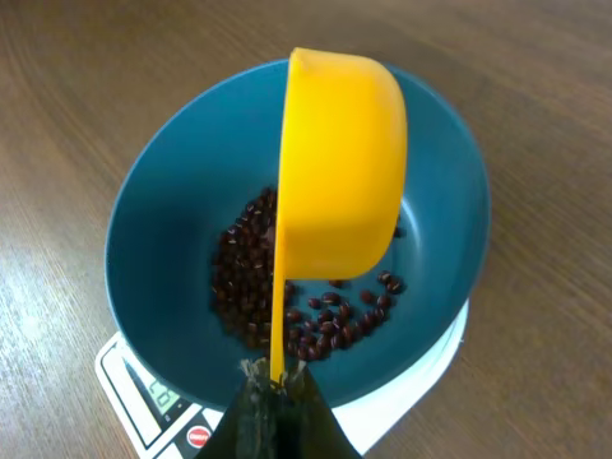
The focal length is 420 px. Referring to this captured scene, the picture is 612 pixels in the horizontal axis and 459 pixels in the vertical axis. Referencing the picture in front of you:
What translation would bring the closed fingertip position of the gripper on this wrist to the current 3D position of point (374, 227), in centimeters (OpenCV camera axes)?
(2.3, -3.5, 1.5)

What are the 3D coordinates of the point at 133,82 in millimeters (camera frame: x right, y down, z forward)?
(-170, -145, 398)

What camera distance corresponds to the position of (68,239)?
1.091ft

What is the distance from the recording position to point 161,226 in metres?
0.220

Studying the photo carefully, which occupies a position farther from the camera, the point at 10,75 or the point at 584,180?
the point at 10,75

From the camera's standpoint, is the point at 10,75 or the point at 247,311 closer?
the point at 247,311

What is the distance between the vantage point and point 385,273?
0.716ft

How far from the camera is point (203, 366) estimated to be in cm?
18.3

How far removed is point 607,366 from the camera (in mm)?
215

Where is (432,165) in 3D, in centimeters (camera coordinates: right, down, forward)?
(5.8, -3.0, 19.3)

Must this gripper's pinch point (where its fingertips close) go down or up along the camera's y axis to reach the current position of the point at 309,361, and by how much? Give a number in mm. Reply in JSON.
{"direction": "down", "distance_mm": 31}

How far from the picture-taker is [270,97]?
0.224 m

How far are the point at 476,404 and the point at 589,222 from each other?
0.125 metres

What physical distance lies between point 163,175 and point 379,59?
0.208 metres

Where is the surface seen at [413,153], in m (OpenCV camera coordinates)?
(0.052, -0.037, 0.203)

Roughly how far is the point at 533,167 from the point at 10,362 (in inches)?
15.41

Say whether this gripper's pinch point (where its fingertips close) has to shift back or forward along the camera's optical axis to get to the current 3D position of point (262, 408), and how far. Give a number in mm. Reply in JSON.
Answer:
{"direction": "back", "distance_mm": 25}

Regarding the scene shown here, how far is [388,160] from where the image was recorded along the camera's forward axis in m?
0.108

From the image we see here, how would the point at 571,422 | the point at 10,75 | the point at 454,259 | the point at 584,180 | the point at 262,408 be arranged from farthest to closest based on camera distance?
the point at 10,75 → the point at 584,180 → the point at 571,422 → the point at 454,259 → the point at 262,408

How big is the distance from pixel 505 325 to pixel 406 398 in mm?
72

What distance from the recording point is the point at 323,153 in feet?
0.339

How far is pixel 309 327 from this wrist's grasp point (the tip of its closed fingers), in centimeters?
12.1

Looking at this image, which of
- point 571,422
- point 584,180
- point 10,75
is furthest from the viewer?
point 10,75

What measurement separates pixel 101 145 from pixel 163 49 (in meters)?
0.120

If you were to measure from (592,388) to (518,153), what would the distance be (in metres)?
0.143

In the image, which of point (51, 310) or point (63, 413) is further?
point (51, 310)

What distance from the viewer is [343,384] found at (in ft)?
0.534
